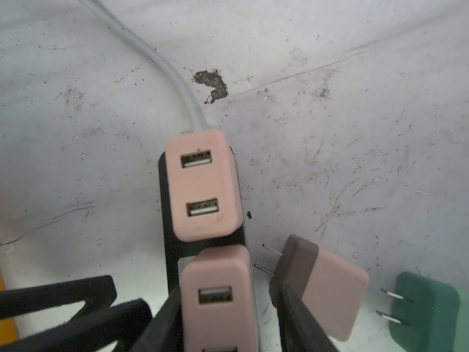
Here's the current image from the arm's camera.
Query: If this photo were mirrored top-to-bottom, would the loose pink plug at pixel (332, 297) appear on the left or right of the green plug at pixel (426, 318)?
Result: Left.
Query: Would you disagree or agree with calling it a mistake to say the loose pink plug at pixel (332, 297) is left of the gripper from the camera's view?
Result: Agree.
